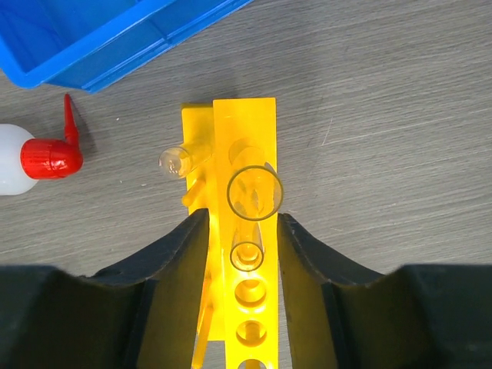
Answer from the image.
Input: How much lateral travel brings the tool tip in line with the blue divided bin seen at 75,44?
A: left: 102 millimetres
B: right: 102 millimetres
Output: A
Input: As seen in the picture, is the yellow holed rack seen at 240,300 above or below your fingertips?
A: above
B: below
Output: B
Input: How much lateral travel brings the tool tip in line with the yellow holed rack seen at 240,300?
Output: Left: 2 millimetres.
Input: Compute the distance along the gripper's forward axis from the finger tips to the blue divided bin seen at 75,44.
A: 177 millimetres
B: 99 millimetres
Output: B
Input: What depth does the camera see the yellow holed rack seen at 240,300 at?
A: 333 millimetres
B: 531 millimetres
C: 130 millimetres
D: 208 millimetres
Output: D
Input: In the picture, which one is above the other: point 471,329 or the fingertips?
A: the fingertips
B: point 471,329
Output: A
